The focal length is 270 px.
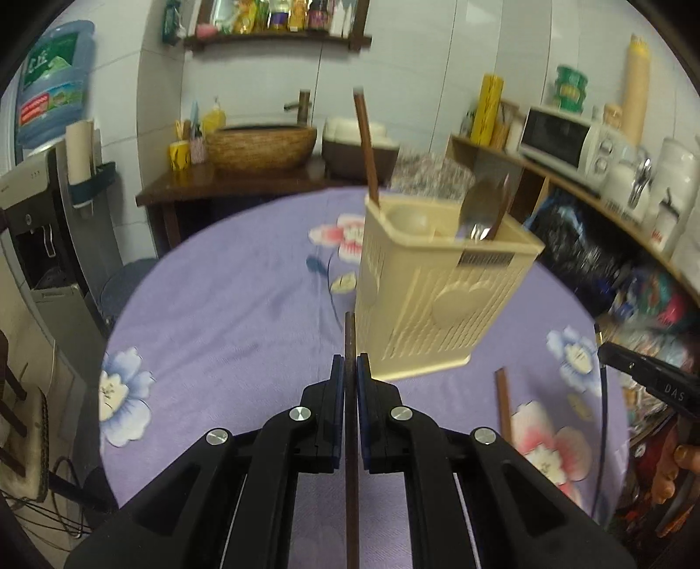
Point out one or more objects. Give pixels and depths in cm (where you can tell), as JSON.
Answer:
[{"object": "cream perforated holder", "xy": [437, 280], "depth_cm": 17.2}, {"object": "thin brown chopstick", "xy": [351, 342]}]

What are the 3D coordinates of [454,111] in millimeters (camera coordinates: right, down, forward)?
(516, -912, 1043)

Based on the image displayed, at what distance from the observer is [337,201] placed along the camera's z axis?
0.55m

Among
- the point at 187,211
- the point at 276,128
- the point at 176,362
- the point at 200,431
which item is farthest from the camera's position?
the point at 276,128

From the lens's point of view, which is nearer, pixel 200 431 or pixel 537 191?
pixel 200 431

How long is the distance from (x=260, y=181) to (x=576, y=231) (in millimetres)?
946

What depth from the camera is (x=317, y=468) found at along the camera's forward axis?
0.06 m

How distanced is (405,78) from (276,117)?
0.61 meters

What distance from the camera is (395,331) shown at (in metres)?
0.20

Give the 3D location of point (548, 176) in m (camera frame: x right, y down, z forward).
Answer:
(0.662, -0.392, 0.654)

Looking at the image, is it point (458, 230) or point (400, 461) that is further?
point (458, 230)

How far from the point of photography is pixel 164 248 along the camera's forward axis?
800 mm

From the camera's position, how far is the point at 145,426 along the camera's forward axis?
0.16 metres

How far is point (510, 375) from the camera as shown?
0.27 m

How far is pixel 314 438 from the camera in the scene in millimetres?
67

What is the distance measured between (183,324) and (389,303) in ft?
0.75

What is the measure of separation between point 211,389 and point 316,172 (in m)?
0.73

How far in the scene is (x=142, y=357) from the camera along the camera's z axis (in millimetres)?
214
